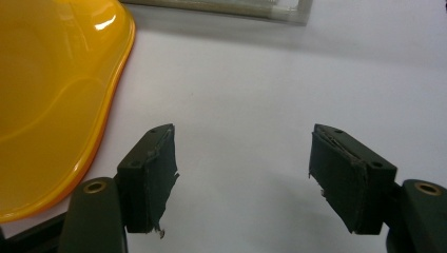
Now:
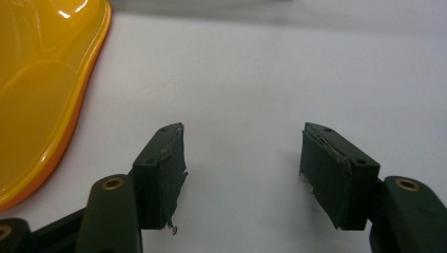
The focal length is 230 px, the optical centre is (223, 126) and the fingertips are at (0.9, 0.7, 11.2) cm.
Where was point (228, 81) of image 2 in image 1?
[244, 99]
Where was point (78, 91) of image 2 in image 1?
[107, 105]
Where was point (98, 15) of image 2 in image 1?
[124, 31]
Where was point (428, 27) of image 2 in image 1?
[432, 59]
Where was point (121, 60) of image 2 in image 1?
[144, 76]
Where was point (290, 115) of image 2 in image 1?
[301, 128]
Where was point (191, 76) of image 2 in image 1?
[209, 94]
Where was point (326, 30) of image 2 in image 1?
[336, 56]
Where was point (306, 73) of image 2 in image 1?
[317, 94]
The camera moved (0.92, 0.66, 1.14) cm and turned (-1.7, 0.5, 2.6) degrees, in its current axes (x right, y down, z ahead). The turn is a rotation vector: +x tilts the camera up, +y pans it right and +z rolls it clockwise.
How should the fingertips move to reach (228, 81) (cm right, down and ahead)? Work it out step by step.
In image 1: (244, 99)
Lens distortion: small
Without the rotation = (244, 99) rotated by (1.7, -0.5, -2.6) degrees = (241, 91)
Disparity in x = 241 - 228 = 13 px
Pixels from centre = 241 - 223 = 18 px
Depth = (focal length * move right - pixels from centre * move ahead) / disparity = (230 * 0.92 - 18 * 1.14) / 13 = (211.6 - 20.52) / 13 = 191.08 / 13 = 14.7 cm
Right of the camera = (x - centre x) * depth / focal length = (228 - 223) * 14.7 / 230 = 0.3 cm
Down from the camera = (y - centre y) * depth / focal length = (81 - 126) * 14.7 / 230 = -2.9 cm
Offset = (right, down, depth) - fingertips = (0.3, -2.9, 14.7) - (0.9, 0.7, 11.2) = (-0.6, -3.6, 3.5) cm
Between the fingers? no
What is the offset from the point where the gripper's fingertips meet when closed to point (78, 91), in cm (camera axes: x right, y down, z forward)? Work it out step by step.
In image 1: (107, 105)
Lens distortion: small
Without the rotation = (107, 105) rotated by (1.7, -0.5, -2.6) degrees = (103, 103)
Disparity in x = 103 - 78 = 25 px
Pixels from centre = 103 - 223 = -120 px
Depth = (focal length * move right - pixels from centre * move ahead) / disparity = (230 * 0.92 - (-120) * 1.14) / 25 = (211.6 - (-136.8)) / 25 = 348.4 / 25 = 13.9 cm
Right of the camera = (x - centre x) * depth / focal length = (78 - 223) * 13.9 / 230 = -8.8 cm
Down from the camera = (y - centre y) * depth / focal length = (91 - 126) * 13.9 / 230 = -2.1 cm
Offset = (right, down, depth) - fingertips = (-8.8, -2.1, 13.9) - (0.9, 0.7, 11.2) = (-9.7, -2.8, 2.7) cm
Between the fingers? no
